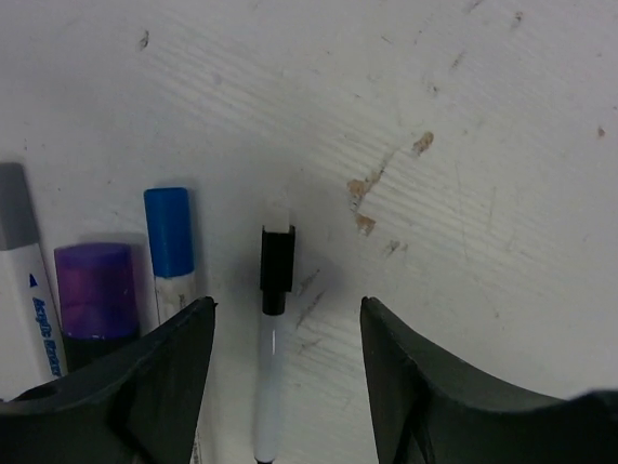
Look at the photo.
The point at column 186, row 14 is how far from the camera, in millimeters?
approximately 146 millimeters
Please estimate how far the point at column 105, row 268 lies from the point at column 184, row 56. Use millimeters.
approximately 80 millimeters
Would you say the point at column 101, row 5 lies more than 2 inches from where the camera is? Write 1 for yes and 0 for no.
1
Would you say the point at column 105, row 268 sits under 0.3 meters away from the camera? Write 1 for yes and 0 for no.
1
